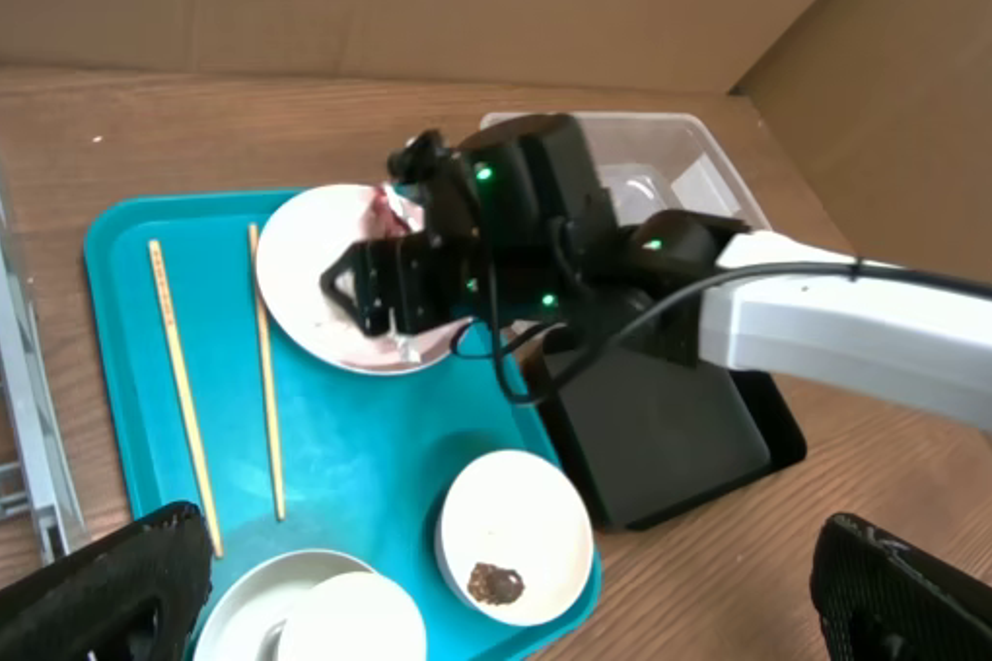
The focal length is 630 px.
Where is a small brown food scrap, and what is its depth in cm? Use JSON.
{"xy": [496, 586], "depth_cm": 44.8}
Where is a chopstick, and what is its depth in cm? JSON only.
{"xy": [154, 245], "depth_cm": 47.6}
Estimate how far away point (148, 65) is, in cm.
56.0
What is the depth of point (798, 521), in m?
0.64
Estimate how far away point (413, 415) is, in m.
0.51
